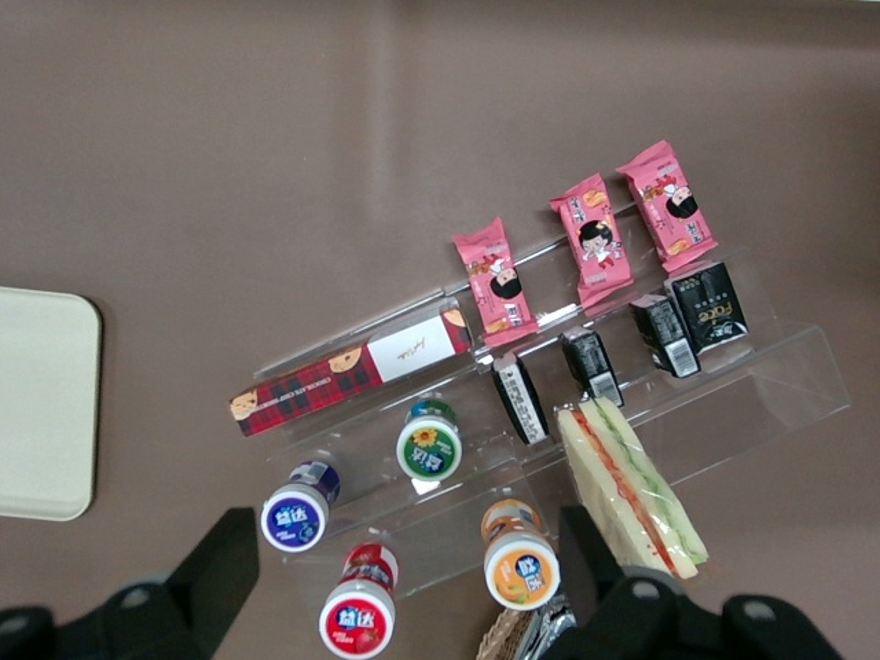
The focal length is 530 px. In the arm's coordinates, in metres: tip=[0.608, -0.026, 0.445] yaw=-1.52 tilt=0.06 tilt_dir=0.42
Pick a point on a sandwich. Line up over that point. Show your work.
Sandwich: pixel (637, 512)
Spot straight below the gripper: (445, 359)
Gap right in the picture ≈ 0.143 m
Gap up in the picture ≈ -0.101 m
Picture right, in the arm's axes = (cos(yaw), sin(yaw)) = (cos(-1.52), sin(-1.52)) = (0.051, -0.999)
Picture up, in the arm's axes = (-sin(yaw), cos(yaw)) = (0.999, 0.051)
Move = gap right × picture right + gap up × picture up = 0.143 × (0.051, -0.999) + (-0.101) × (0.999, 0.051) = (-0.094, -0.148) m
Goal = tip + move = (0.608, -0.026) + (-0.094, -0.148) = (0.514, -0.174) m
Distance to move = √((-0.094)² + (-0.148)²) = 0.175 m
Lined up to begin with (within 0.02 m)? 0.175 ≥ 0.02, so no
